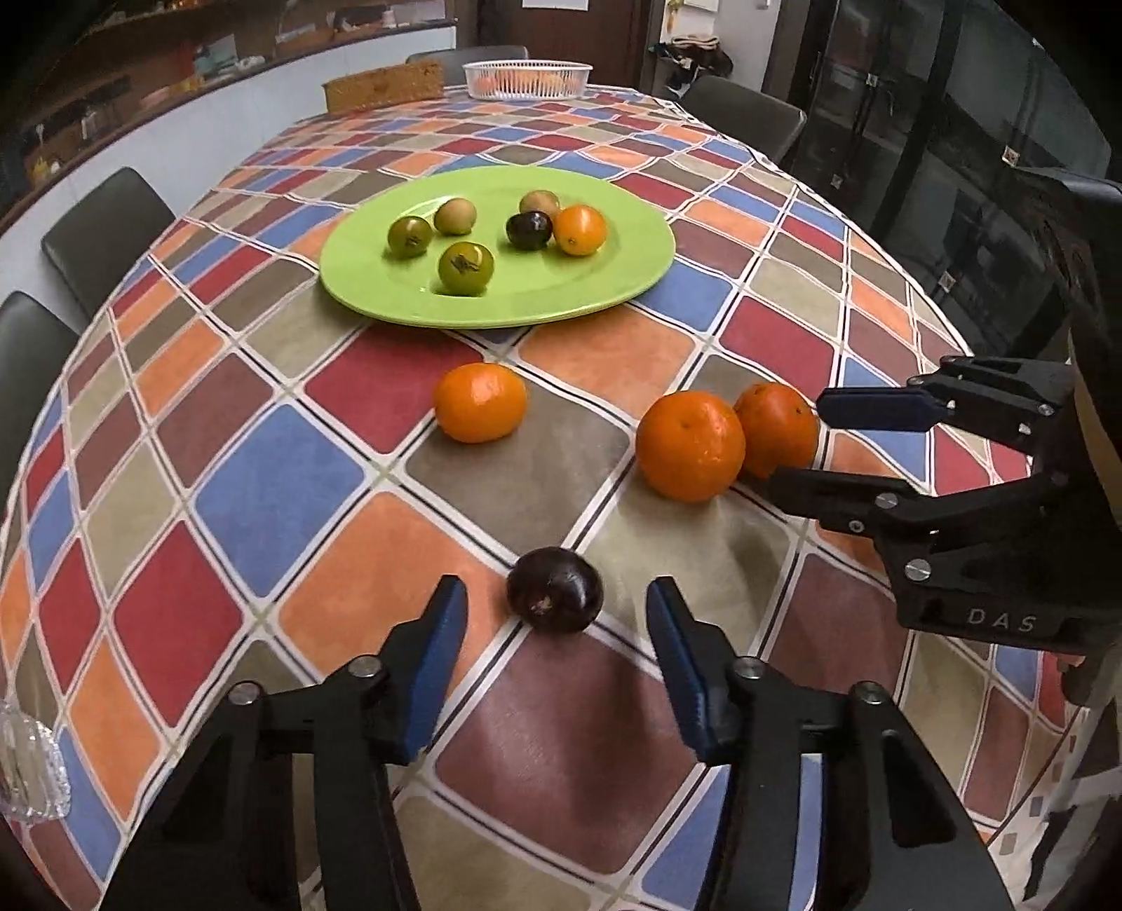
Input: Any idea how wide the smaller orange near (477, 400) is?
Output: about 34 millimetres
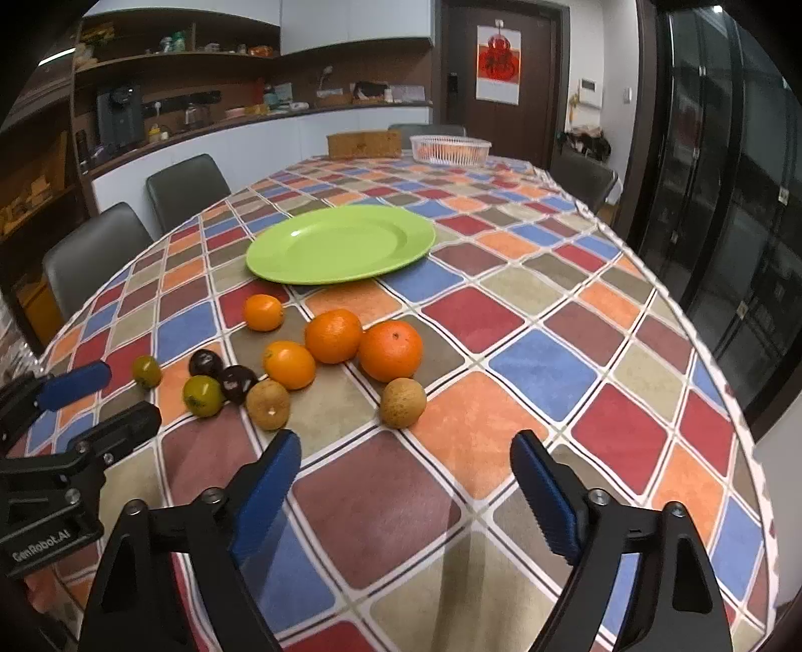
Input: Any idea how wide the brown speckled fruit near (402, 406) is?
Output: about 25 millimetres
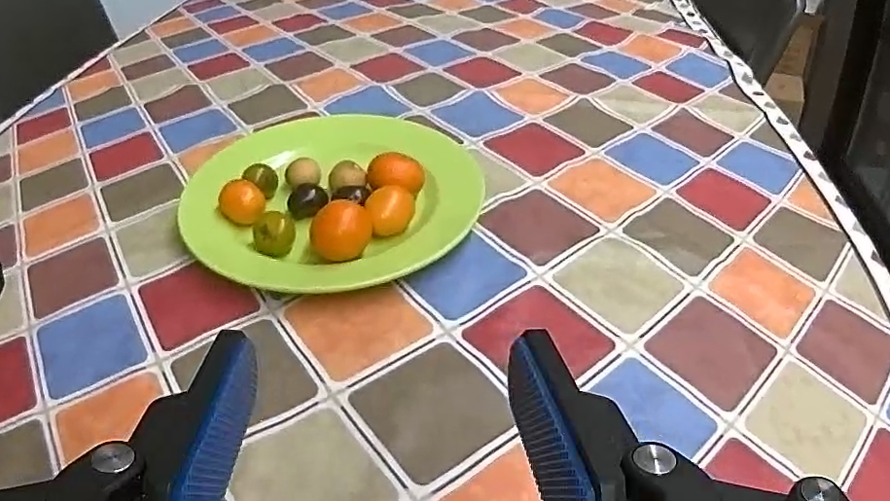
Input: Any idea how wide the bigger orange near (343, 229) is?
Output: about 38 millimetres
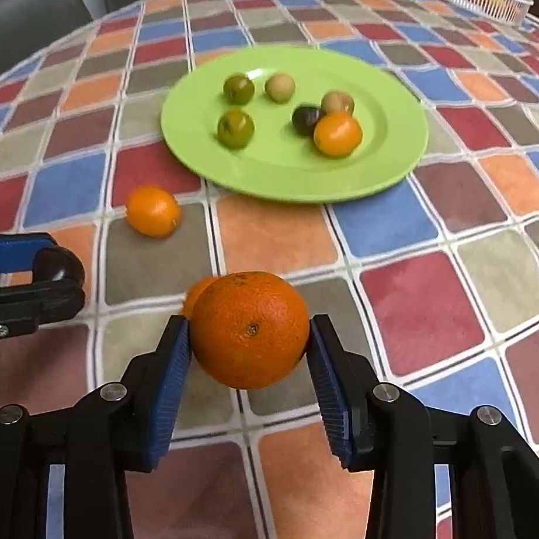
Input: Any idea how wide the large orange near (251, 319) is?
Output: about 39 millimetres
